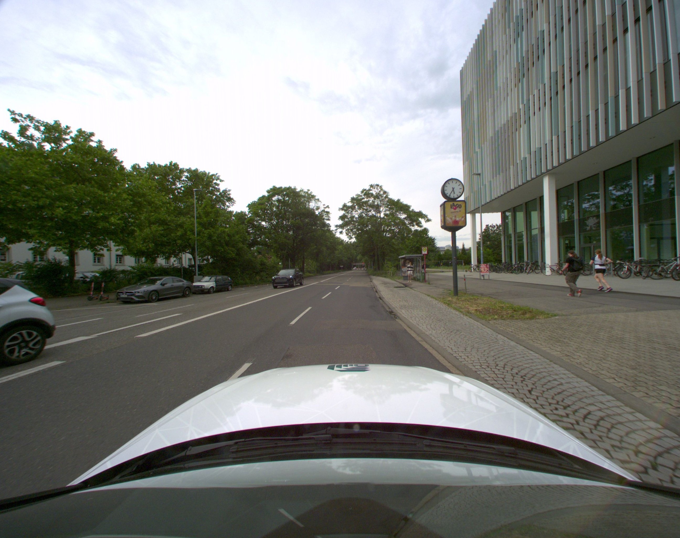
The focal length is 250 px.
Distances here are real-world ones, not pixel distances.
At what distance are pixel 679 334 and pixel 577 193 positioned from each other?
24127 millimetres

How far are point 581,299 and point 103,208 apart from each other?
24630mm

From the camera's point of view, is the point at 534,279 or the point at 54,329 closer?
the point at 54,329

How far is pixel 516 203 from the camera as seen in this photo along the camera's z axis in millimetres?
30211

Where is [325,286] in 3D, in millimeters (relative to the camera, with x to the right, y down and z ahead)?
(-1645, 1601, 21720)

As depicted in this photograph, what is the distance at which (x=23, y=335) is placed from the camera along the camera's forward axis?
440 centimetres

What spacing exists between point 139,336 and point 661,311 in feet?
41.3

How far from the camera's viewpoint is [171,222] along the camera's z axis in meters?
26.6

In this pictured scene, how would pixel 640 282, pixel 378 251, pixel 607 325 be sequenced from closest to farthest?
1. pixel 607 325
2. pixel 640 282
3. pixel 378 251

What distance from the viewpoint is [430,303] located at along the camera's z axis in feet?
34.9

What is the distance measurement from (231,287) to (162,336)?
17447mm

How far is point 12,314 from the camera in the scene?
433 centimetres

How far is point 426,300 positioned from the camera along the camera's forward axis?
1157cm

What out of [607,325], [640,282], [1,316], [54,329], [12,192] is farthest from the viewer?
[12,192]

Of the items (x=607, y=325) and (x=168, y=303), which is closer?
(x=607, y=325)

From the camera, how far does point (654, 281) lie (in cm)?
1188

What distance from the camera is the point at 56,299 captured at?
4965 millimetres

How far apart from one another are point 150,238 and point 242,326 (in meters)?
24.5

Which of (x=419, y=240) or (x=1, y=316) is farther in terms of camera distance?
(x=419, y=240)

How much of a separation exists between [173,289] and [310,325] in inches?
531

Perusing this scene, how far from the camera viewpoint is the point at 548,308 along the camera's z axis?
7.82 meters

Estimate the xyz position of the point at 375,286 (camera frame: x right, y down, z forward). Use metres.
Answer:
(2.65, 1.61, 22.26)

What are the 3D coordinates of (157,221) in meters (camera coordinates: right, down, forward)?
(-19.60, -4.74, 26.59)
